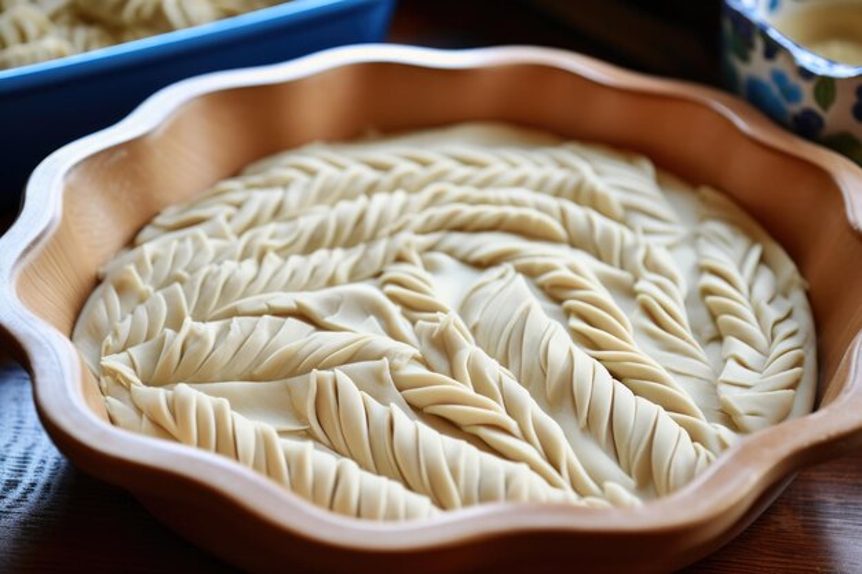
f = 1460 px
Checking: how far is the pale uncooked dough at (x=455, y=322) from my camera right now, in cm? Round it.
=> Approximately 44 cm.
